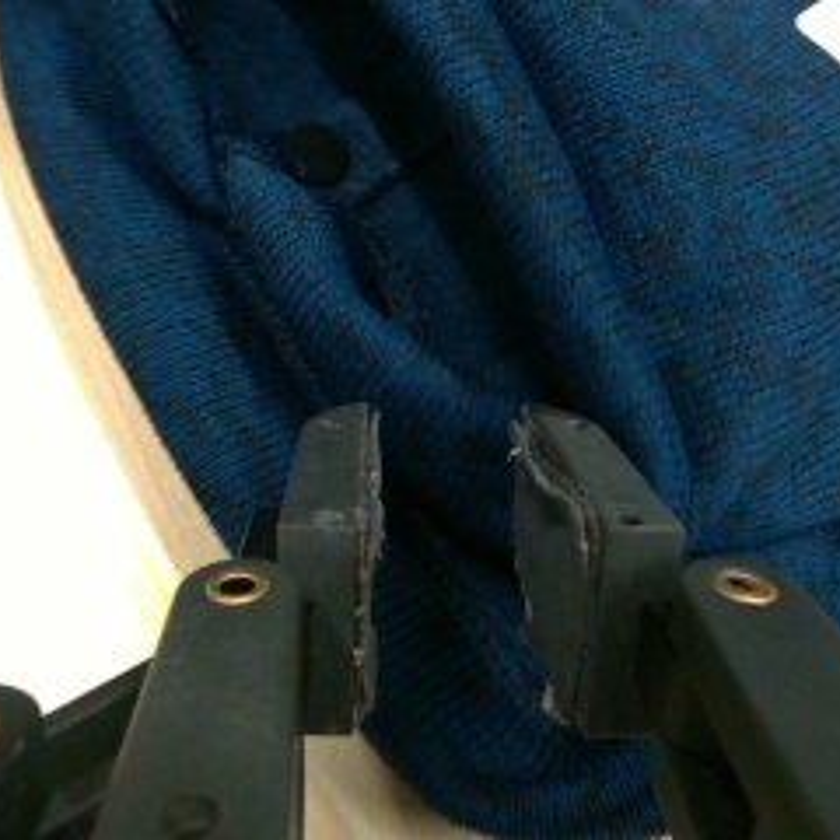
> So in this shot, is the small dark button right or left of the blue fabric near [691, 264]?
left
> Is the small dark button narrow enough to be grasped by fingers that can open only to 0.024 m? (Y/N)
Y
